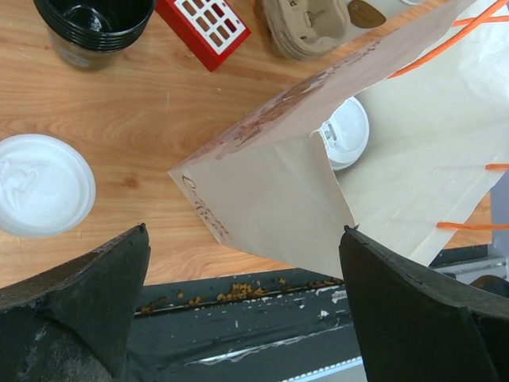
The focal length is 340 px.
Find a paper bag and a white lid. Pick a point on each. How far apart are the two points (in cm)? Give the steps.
Paper bag: at (452, 111), depth ≈ 32.1 cm
White lid: at (36, 183), depth ≈ 30.4 cm
Difference in the image plane ≈ 38.8 cm
Depth difference = 32.1 - 30.4 = 1.7 cm
Total distance = sqrt(difference in the image plane^2 + depth difference^2) = sqrt(38.8^2 + 1.7^2) = 38.8 cm
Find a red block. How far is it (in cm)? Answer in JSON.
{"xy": [204, 21], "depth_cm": 39.3}
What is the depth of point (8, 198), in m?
0.289
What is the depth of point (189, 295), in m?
0.428
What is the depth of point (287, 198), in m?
0.225
